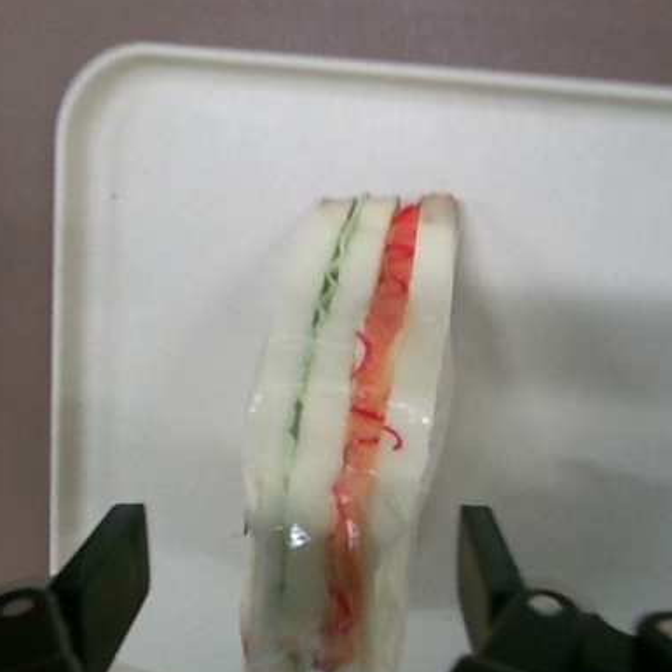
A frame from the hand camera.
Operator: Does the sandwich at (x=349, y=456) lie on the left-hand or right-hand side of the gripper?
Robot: Right.
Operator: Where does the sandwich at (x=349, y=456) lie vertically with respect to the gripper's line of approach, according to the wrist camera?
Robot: 1.7 centimeters up.
